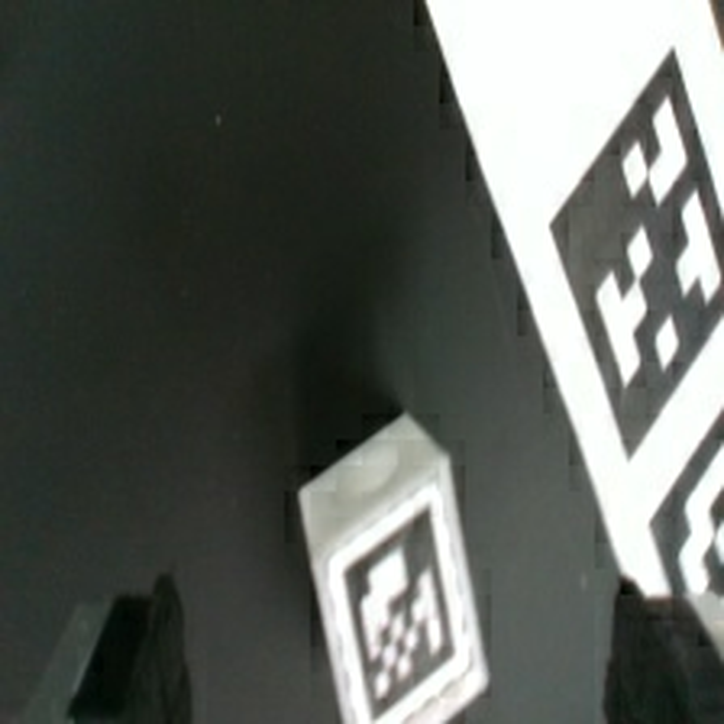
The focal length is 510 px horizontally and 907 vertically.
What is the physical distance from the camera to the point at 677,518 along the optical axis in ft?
0.51

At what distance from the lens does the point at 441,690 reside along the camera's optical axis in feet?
0.36

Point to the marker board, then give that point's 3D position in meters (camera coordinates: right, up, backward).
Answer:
[615, 202], at (0.070, 0.024, -0.145)

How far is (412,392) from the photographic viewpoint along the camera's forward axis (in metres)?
0.14

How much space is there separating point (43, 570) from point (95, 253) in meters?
0.04

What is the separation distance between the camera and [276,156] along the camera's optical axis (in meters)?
0.12

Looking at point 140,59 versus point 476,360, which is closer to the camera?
point 140,59

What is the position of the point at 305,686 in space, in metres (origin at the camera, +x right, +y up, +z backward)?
(-0.016, -0.049, -0.134)

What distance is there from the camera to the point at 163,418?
0.12 meters

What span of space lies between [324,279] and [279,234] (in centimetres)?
1.3

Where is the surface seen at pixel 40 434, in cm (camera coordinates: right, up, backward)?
(-7.4, -1.0, -11.6)

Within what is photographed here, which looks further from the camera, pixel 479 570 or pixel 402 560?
pixel 479 570

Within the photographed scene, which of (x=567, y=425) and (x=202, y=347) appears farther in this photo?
(x=567, y=425)

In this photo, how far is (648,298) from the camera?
0.15 meters

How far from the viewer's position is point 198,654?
12.7 centimetres

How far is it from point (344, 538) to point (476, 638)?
0.105ft

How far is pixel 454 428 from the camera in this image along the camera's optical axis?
0.453ft

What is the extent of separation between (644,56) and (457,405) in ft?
0.25
